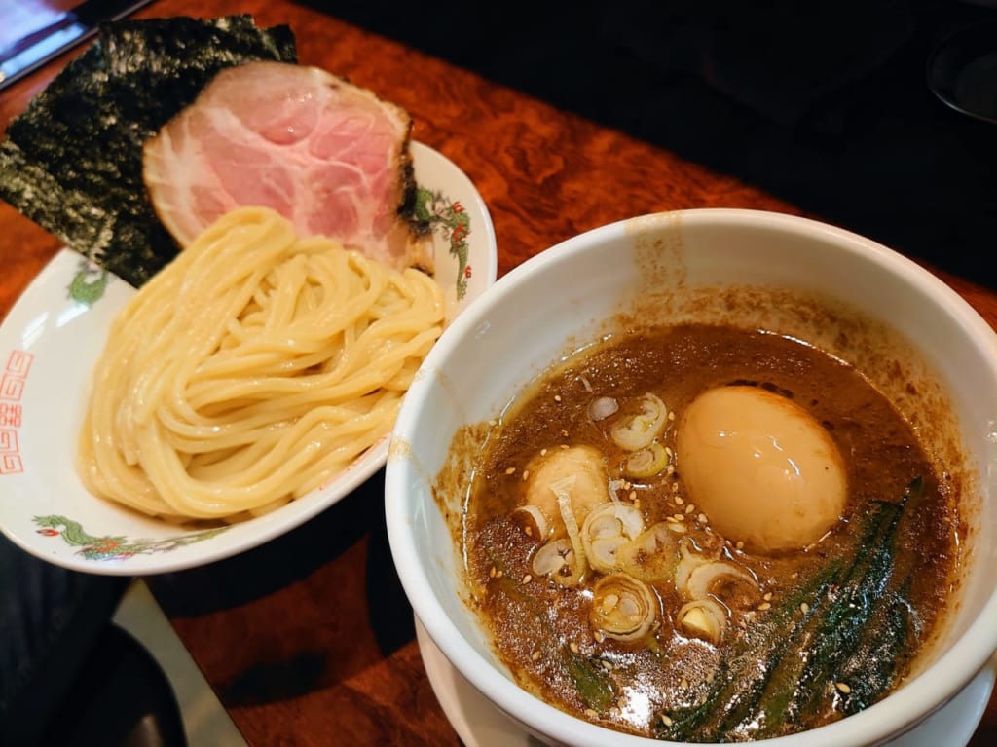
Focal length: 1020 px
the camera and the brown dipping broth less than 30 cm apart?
yes
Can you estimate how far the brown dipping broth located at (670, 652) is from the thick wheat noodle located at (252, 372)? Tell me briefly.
Close to 20.6 cm.
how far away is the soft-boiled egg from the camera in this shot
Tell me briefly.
Looks like 25.8 cm.
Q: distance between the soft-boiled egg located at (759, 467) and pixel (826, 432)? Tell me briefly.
Roughly 2.3 cm in a straight line.
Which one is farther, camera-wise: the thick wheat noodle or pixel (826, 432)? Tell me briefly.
I'd go with the thick wheat noodle.
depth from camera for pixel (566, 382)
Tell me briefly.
About 29.7 cm from the camera.
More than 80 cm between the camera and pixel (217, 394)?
no
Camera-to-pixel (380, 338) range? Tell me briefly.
Depth: 39.2 cm.
